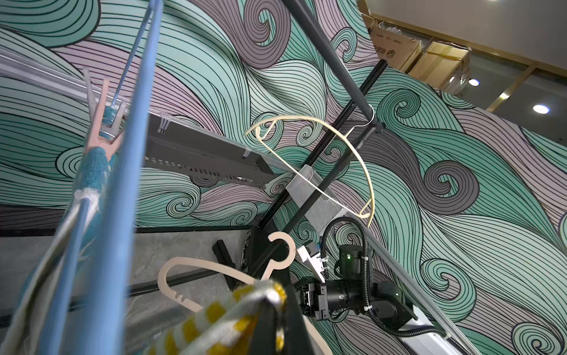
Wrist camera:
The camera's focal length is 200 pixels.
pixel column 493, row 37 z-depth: 1.624 m
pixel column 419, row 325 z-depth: 0.377 m
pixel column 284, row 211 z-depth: 1.071 m
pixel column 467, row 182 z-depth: 0.631 m
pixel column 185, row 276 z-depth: 0.626 m
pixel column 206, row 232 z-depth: 0.847 m
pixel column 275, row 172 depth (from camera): 0.941 m
